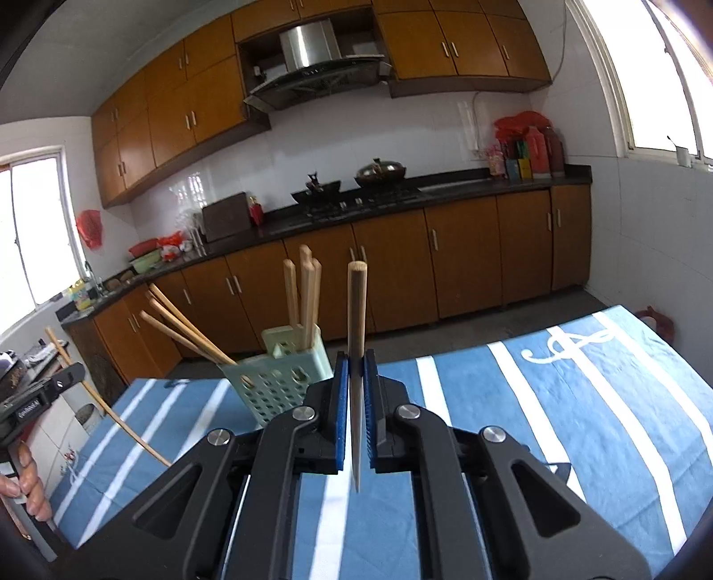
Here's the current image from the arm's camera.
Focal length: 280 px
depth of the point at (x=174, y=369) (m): 1.72
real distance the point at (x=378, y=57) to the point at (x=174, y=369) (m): 2.49
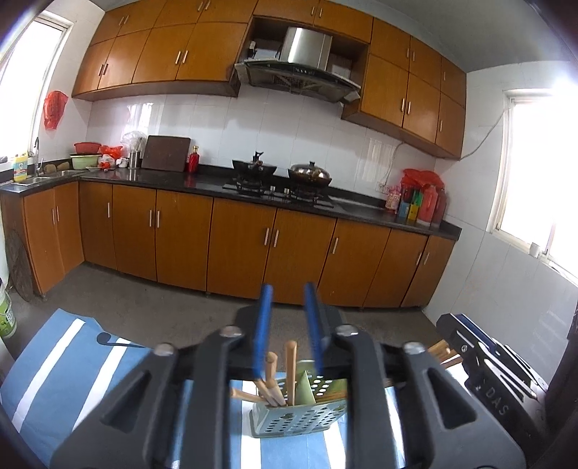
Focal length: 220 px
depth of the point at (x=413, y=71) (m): 1.21
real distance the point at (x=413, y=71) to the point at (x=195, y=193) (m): 1.89
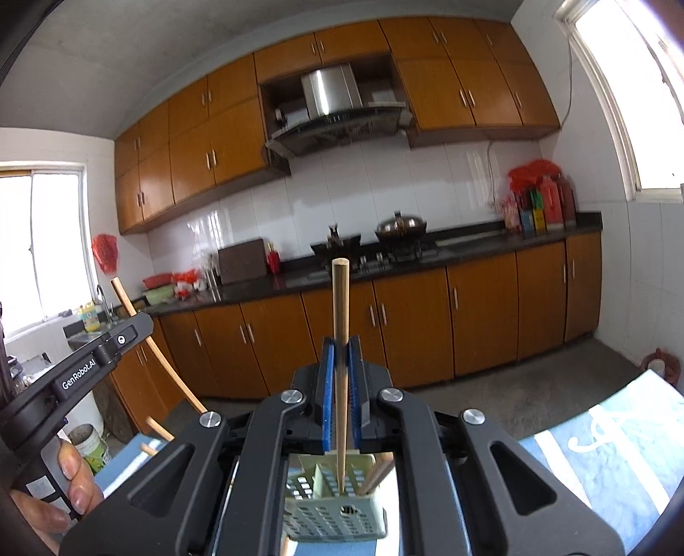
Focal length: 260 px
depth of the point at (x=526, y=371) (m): 1.21
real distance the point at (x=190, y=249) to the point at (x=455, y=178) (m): 2.23
